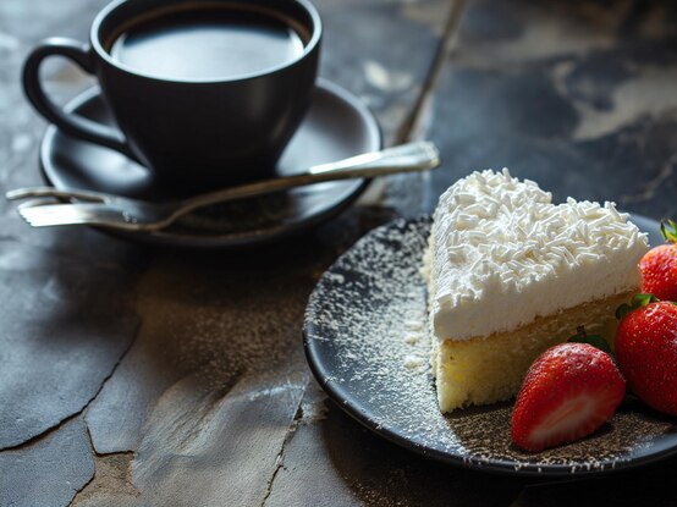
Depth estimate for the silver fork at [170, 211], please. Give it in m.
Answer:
0.562 metres
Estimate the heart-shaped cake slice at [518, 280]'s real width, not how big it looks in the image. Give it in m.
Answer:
0.081 metres
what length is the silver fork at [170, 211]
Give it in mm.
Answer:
159 millimetres
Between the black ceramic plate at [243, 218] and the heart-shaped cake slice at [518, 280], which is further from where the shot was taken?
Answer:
The black ceramic plate
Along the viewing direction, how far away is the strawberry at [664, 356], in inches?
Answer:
18.5 inches
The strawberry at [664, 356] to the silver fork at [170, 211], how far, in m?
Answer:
0.200 metres
